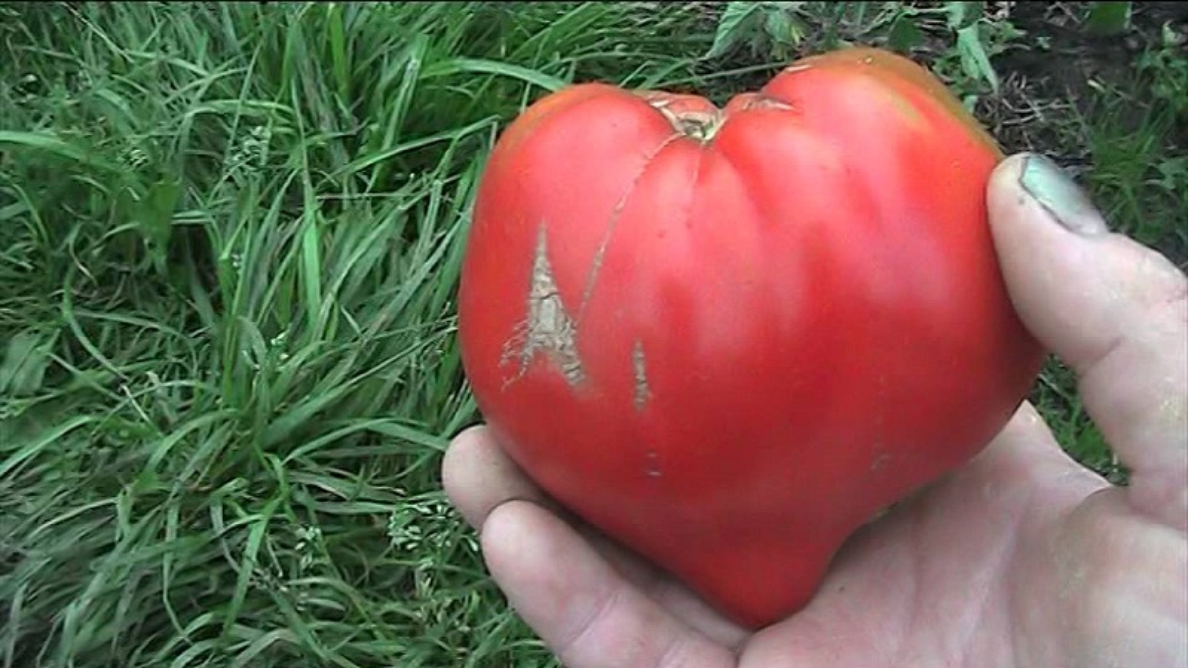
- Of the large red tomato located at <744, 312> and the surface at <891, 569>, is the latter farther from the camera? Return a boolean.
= True
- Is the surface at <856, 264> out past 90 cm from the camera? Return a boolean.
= False
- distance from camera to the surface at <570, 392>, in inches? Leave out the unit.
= 19.4
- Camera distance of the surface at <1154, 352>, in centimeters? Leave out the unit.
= 50.2
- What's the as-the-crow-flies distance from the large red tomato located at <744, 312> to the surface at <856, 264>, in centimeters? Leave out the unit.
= 2.3
